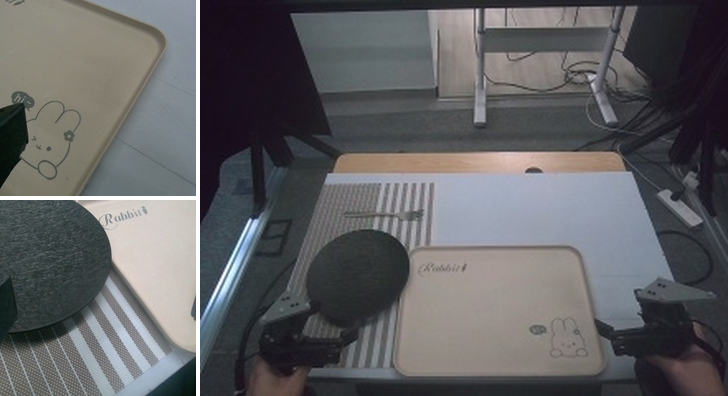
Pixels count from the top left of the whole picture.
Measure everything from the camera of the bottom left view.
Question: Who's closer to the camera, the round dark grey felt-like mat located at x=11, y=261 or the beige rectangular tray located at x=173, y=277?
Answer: Checking the round dark grey felt-like mat located at x=11, y=261 against the beige rectangular tray located at x=173, y=277, the one with less depth is the round dark grey felt-like mat.

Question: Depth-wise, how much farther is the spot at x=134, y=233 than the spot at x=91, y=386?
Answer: The difference in camera distance, the spot at x=134, y=233 minus the spot at x=91, y=386, is 109 millimeters.

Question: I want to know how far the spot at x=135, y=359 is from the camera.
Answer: The depth of the spot at x=135, y=359 is 180 millimeters.

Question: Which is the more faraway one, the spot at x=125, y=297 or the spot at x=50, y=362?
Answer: In terms of distance to the camera, between the spot at x=125, y=297 and the spot at x=50, y=362 the larger belongs to the spot at x=125, y=297.

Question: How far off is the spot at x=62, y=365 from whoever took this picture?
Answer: The camera sees the spot at x=62, y=365 at a depth of 164 millimeters.

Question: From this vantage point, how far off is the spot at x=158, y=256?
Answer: The image puts the spot at x=158, y=256 at a depth of 252 millimeters.

